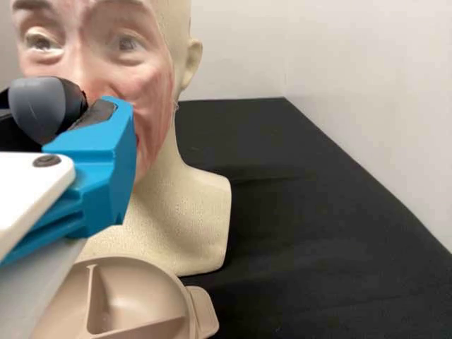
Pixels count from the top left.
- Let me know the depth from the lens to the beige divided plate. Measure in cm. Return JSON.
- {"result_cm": 30.4}
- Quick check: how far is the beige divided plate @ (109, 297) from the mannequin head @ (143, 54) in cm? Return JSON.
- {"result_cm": 23.5}
